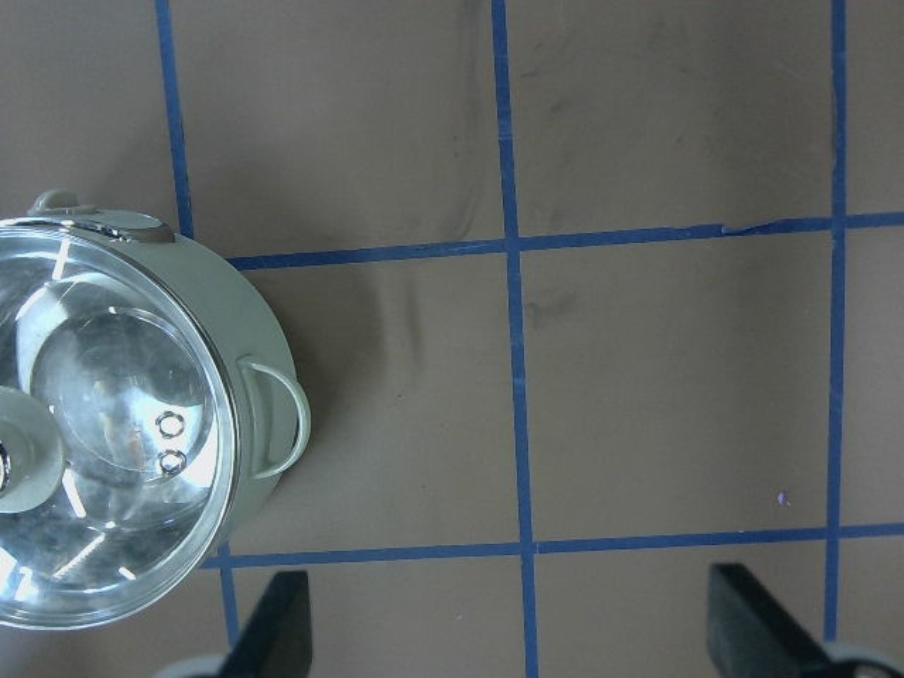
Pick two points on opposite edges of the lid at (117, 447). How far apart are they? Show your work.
Real size: about 22.1 cm
Endpoints: (117, 253), (117, 617)
Size in the image = 617 - 253 = 364 px
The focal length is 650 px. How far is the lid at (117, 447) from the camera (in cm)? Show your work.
Depth = focal length * real size / size in the image = 650 * 22.1 / 364 = 39.5 cm
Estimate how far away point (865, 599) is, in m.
0.513
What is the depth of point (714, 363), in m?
0.490
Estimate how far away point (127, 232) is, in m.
0.390
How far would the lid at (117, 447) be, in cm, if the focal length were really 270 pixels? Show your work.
Depth = focal length * real size / size in the image = 270 * 22.1 / 364 = 16.4 cm
